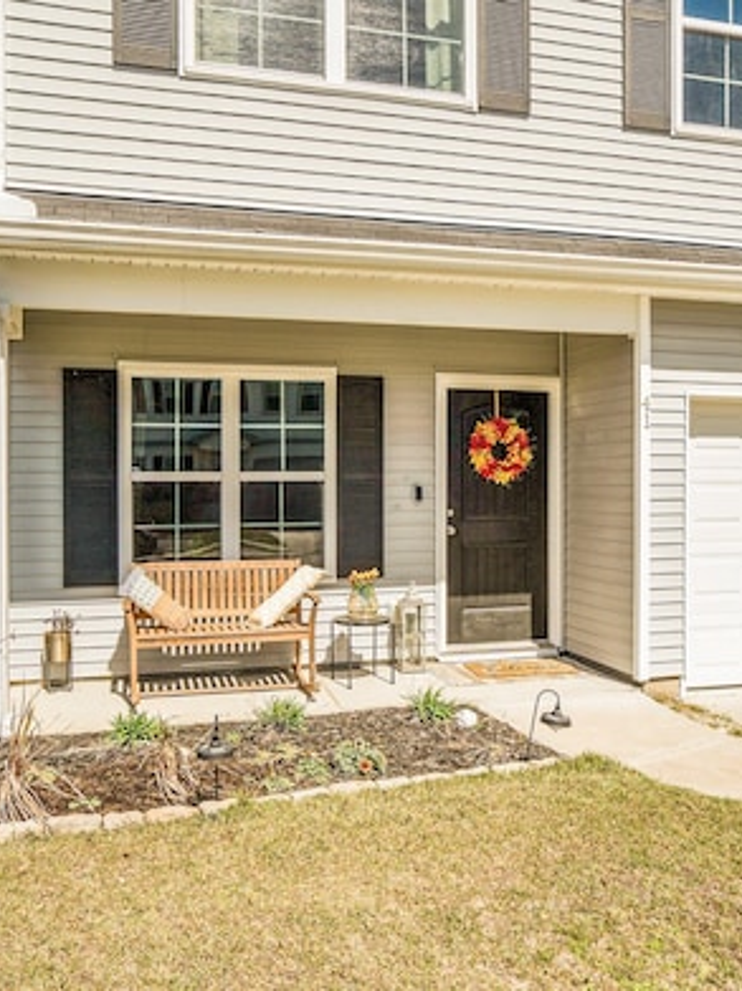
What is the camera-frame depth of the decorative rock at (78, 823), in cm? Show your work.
Opposite edges: (48, 826), (102, 822)
Physical span across the view ≈ 21.8 cm
Span in pixels = √((102 - 48)² + (826 - 822)²) = 54 px
Focal length ≈ 940 px
Distance = focal length × physical span / span in pixels = 940 × 21.8 / 54 = 379.5 cm
